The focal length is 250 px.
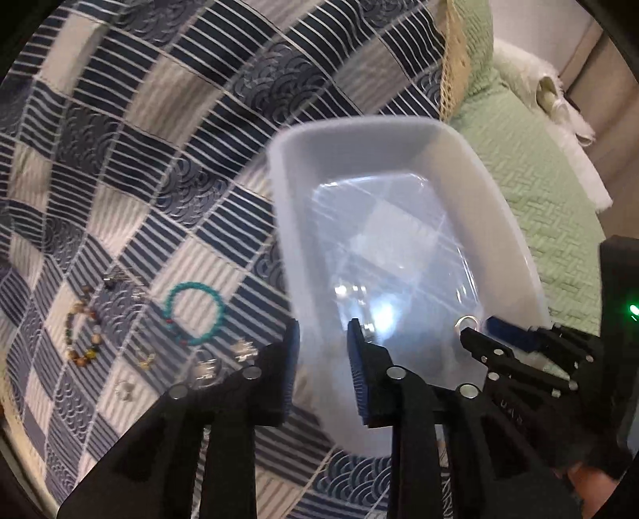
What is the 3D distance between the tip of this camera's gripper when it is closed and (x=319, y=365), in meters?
0.027

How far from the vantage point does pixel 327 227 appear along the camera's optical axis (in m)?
0.247

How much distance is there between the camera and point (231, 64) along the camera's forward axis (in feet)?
0.502

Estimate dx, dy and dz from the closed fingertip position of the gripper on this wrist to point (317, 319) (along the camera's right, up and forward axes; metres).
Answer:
(0.000, 0.001, 0.022)

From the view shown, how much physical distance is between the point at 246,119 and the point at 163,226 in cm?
14.2

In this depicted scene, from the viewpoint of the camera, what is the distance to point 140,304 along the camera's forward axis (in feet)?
0.641

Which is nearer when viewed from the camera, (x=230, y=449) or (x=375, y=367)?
(x=230, y=449)

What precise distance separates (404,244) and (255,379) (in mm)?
207

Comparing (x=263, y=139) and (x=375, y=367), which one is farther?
(x=263, y=139)

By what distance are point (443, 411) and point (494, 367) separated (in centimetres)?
8.0

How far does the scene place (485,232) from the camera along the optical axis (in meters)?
0.206

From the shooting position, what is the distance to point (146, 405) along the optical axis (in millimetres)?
159

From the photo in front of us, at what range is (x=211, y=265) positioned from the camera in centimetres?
22.0

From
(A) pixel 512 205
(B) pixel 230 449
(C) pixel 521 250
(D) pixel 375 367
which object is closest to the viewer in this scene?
(B) pixel 230 449

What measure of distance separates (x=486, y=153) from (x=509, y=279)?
16.2 centimetres

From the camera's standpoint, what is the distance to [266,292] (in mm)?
217

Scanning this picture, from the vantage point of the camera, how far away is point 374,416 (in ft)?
0.212

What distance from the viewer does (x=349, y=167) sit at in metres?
0.259

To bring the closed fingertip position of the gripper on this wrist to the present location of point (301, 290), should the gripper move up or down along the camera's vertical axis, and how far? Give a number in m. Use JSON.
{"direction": "up", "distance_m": 0.019}

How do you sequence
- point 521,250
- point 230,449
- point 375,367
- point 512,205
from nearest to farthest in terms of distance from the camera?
1. point 230,449
2. point 375,367
3. point 521,250
4. point 512,205

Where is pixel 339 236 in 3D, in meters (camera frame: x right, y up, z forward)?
(0.021, 0.029, 0.243)

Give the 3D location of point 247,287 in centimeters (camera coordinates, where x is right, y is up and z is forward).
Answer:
(-6.4, -2.0, 21.7)

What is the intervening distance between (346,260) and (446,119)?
8.05 inches

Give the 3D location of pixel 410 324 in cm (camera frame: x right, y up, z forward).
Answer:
(8.5, -5.4, 21.2)

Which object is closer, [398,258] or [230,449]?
[230,449]

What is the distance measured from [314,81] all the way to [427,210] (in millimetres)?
184

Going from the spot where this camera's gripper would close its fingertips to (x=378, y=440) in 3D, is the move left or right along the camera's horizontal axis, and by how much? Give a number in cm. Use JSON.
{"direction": "right", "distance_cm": 3.8}
